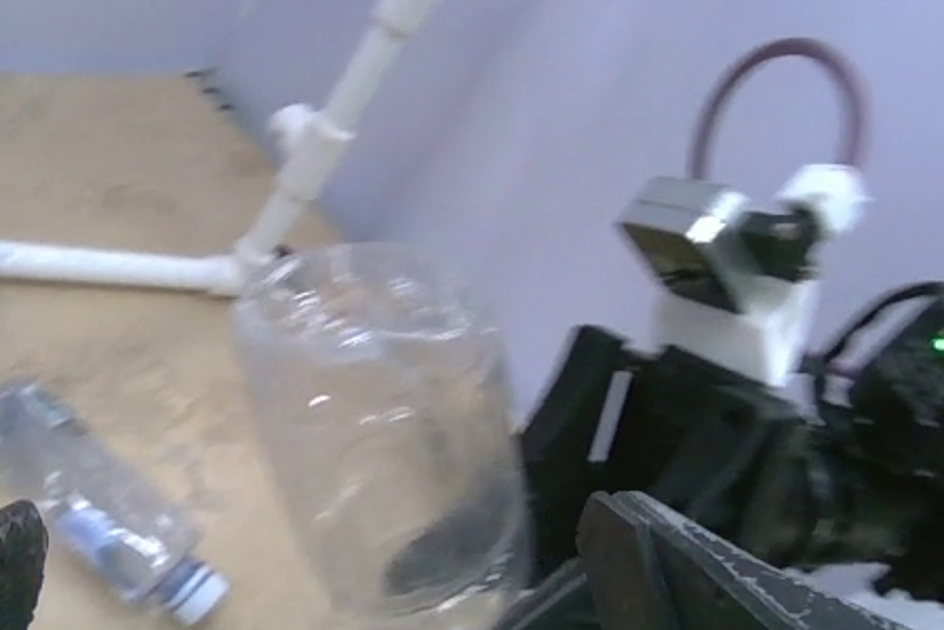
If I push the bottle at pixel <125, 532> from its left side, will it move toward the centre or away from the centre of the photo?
Toward the centre.
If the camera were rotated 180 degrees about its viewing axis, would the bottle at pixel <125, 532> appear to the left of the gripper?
No.
